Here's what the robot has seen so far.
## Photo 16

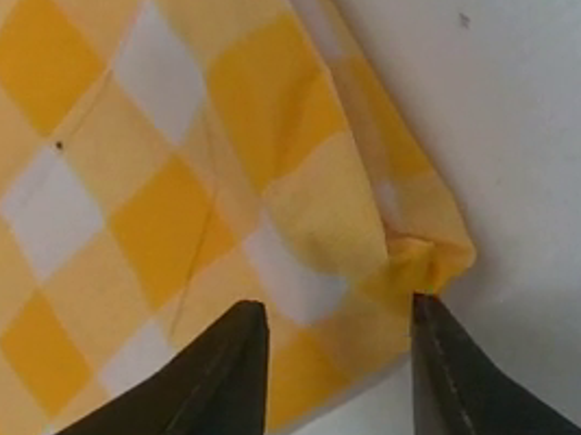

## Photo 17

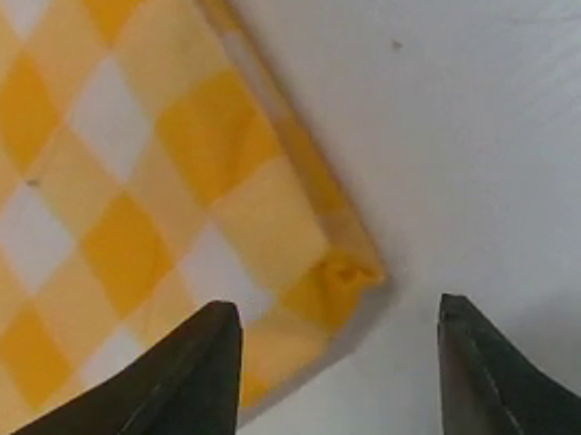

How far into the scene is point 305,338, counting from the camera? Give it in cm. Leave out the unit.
19.3
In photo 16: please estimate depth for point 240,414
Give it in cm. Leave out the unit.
11.6
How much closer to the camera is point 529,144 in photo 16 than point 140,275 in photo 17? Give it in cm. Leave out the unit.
6.1
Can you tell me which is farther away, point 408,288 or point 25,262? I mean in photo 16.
point 25,262
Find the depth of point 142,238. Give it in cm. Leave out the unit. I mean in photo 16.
19.5
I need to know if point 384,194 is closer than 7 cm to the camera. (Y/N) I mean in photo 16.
N.
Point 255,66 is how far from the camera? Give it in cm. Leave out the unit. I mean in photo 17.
20.9
